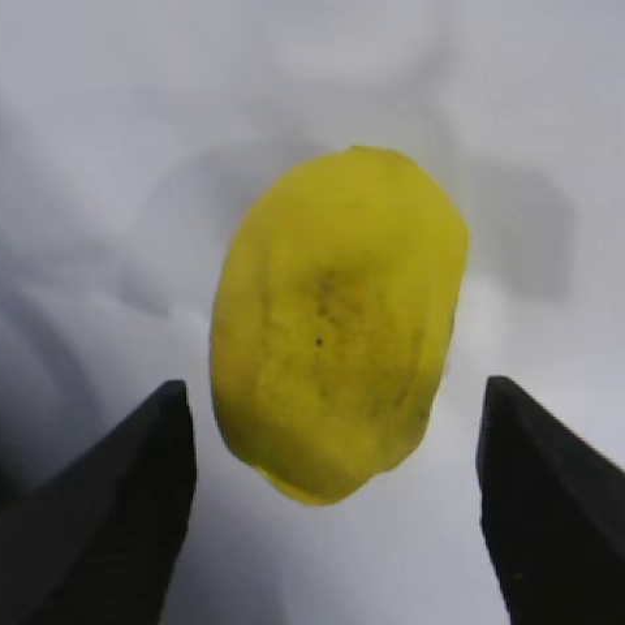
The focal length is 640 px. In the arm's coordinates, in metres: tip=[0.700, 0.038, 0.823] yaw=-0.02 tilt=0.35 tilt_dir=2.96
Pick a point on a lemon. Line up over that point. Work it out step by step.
Lemon: pixel (344, 267)
Spot straight below the gripper: (331, 422)
Error right in the image ≈ 0.005 m
Error up in the image ≈ 0.035 m
Image right, in the arm's axes = (cos(yaw), sin(yaw)) = (cos(-0.02), sin(-0.02)) = (1.000, -0.020)
Image up, in the arm's axes = (-sin(yaw), cos(yaw)) = (0.020, 1.000)
Move = error right × image right + error up × image up = 0.005 × (1.000, -0.020) + 0.035 × (0.020, 1.000) = (0.006, 0.035) m
Target = tip + move = (0.700, 0.038) + (0.006, 0.035) = (0.706, 0.073) m
Distance to move = √(0.006² + 0.035²) = 0.036 m
Already lined up (within 0.02 m)? 0.036 ≥ 0.02, so no
